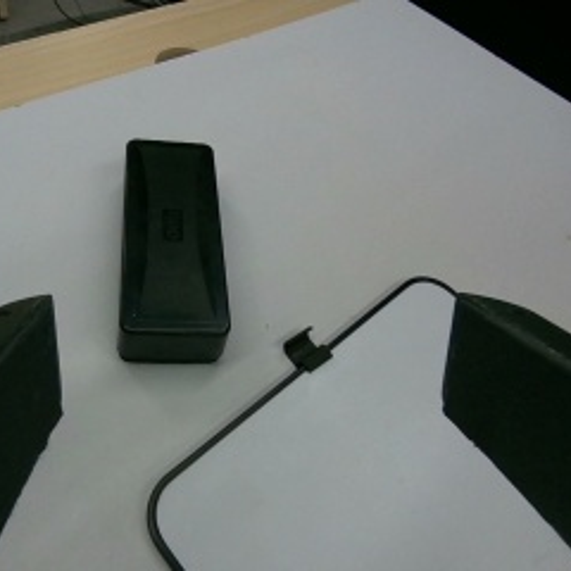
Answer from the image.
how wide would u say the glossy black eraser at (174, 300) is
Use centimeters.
In reality, the glossy black eraser at (174, 300) is 4.8 cm wide.
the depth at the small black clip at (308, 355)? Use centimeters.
The z-distance from the camera to the small black clip at (308, 355) is 25.2 cm.
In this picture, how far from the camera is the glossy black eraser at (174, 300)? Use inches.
The z-distance from the camera to the glossy black eraser at (174, 300) is 9.1 in.
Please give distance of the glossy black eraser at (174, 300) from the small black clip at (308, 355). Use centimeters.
As the crow flies, the glossy black eraser at (174, 300) to the small black clip at (308, 355) is 7.2 cm.
